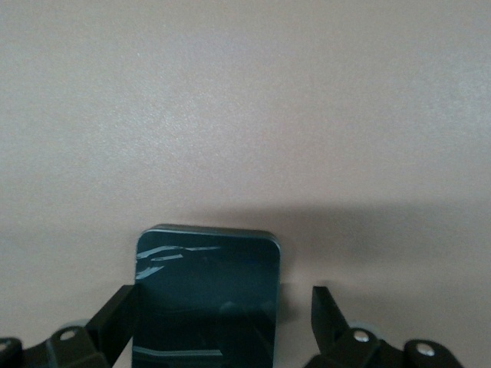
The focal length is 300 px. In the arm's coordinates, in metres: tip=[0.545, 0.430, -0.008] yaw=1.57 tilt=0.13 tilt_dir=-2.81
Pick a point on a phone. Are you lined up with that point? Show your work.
Phone: pixel (207, 299)
Going straight down, the gripper lands at: (227, 293)
Error right in the picture ≈ -0.008 m
Error up in the picture ≈ 0.002 m
Picture right, in the arm's axes = (cos(yaw), sin(yaw)) = (cos(1.57), sin(1.57)) = (0.001, 1.000)
Picture up, in the arm's axes = (-sin(yaw), cos(yaw)) = (-1.000, 0.001)
Move = error right × picture right + error up × picture up = -0.008 × (0.001, 1.000) + 0.002 × (-1.000, 0.001) = (-0.002, -0.008) m
Target = tip + move = (0.545, 0.430) + (-0.002, -0.008) = (0.543, 0.422) m
Length of the move = √((-0.002)² + (-0.008)²) = 0.008 m
Lined up (within 0.02 m)? 0.008 < 0.02, so yes
